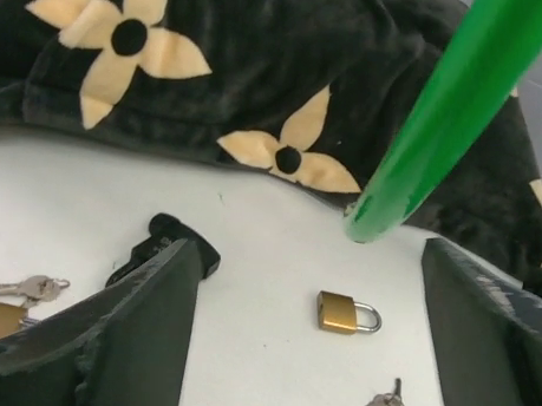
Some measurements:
[request] Quick one: depth of the surface at 534,323 in cm? Number only.
[reply] 8.3
[request] Give me the range from the camera to the surface at 283,224. Use cm. Number only.
[reply] 52.3
[request] How far from the camera would you say the surface at 356,6 is in cm? Number only.
[reply] 52.3
[request] What distance separates the surface at 527,190 from the camera in cm? Number only.
[reply] 54.9
